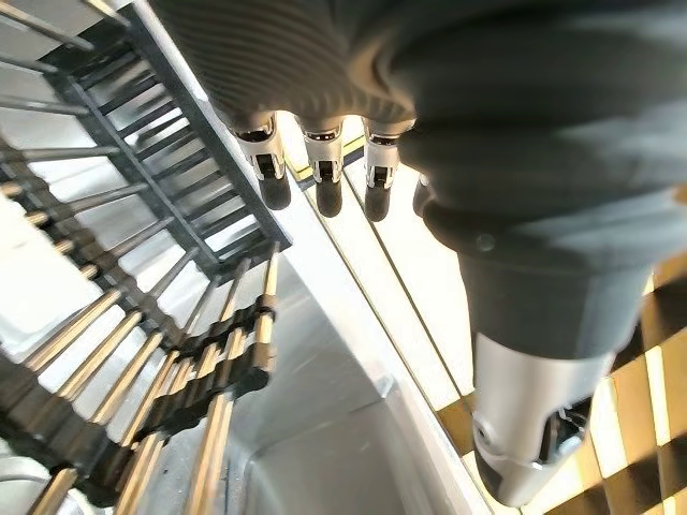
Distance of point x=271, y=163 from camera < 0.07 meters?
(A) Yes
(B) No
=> (B)
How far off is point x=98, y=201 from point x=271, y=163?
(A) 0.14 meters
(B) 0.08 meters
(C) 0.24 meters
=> (A)
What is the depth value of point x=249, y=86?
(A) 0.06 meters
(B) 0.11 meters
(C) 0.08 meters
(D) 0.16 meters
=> (C)
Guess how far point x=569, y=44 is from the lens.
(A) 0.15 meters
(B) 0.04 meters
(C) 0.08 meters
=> (B)
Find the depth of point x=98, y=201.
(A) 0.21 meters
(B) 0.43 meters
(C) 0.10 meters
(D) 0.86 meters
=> (A)
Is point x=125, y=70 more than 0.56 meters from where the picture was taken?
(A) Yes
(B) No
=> (B)
